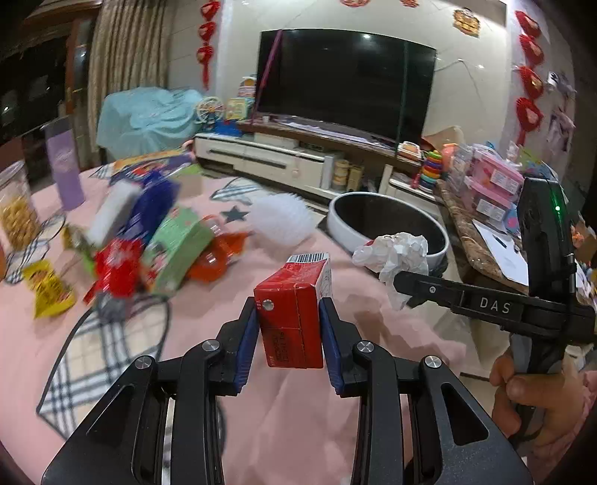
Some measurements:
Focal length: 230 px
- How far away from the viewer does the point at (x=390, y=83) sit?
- 994 millimeters.
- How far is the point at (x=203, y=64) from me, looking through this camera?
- 1541 millimeters.
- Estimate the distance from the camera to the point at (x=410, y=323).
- 212 millimeters.
